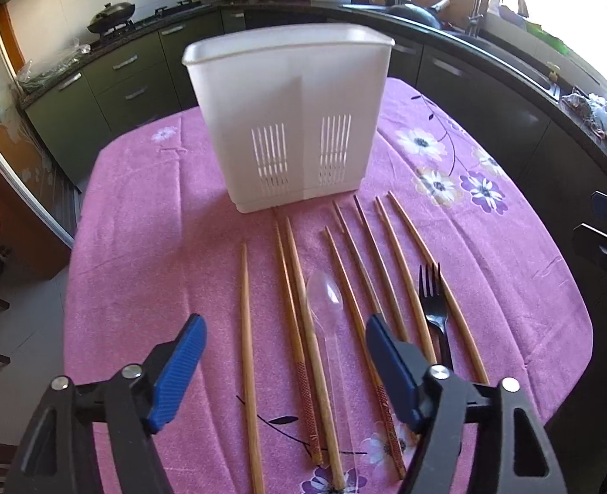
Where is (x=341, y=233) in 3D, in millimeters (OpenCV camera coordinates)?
(35, -12, 246)

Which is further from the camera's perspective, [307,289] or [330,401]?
[307,289]

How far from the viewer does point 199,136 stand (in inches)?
13.25

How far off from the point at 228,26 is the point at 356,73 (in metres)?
1.629

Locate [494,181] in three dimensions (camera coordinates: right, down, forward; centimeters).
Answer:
(26.5, -9.0, 29.3)

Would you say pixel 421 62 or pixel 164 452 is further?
pixel 421 62

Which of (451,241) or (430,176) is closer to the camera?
(451,241)

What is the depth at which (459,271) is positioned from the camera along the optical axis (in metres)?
0.224

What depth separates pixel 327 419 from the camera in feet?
0.528

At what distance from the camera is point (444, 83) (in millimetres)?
582

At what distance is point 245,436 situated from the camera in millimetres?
154

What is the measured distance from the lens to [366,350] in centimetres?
19.0

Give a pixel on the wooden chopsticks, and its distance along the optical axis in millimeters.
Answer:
(248, 379), 176 millimeters

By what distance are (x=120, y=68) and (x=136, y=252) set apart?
4.883ft

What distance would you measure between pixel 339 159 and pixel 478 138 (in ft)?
2.130

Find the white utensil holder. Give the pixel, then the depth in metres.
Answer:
[287,117], 0.177 metres

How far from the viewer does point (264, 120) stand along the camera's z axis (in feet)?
0.570

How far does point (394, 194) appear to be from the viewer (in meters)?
0.273

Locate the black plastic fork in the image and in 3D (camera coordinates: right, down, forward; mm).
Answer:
(433, 309), at (111, 52, 203)

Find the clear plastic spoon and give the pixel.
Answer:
(324, 300)

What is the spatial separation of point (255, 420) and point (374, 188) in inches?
9.67
